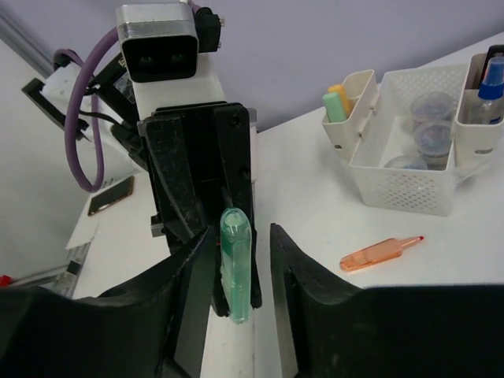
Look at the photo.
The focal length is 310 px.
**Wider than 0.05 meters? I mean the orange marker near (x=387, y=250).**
No

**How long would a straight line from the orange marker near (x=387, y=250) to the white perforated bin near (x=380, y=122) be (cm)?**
21.1

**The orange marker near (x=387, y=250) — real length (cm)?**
11.7

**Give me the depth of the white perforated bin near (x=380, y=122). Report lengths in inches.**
20.0

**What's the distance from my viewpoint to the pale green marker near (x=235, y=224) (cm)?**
14.5

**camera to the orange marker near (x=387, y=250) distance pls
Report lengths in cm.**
42.6

